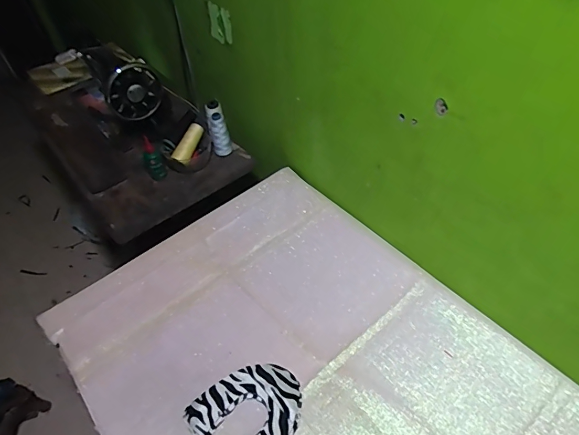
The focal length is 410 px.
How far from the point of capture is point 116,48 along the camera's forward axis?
1.549 m

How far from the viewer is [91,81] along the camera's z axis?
1332mm

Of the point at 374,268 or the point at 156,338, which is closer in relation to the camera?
the point at 156,338

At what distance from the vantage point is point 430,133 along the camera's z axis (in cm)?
62.1

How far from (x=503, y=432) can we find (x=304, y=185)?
2.008 feet

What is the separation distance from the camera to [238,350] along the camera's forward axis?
707 mm

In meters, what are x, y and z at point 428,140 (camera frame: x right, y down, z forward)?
(0.212, -0.118, 0.631)

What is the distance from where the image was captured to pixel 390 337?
707mm

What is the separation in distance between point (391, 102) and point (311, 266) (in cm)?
35.0

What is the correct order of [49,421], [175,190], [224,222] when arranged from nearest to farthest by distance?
1. [224,222]
2. [175,190]
3. [49,421]

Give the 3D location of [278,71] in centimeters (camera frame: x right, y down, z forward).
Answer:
(-2.4, -31.1, 87.2)

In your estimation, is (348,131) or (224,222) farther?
(224,222)

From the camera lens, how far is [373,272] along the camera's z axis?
2.659ft

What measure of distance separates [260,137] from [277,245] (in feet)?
1.014

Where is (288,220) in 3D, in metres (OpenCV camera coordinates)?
(-0.002, 0.007, 0.907)

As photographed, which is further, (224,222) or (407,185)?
(224,222)

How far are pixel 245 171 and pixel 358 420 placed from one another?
64.6 cm

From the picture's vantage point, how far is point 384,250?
852 mm

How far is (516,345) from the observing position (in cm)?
69.0

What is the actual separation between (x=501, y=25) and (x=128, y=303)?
0.738 meters

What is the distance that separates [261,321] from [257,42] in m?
0.612

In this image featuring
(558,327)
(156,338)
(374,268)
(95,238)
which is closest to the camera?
(558,327)

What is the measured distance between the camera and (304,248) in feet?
2.825
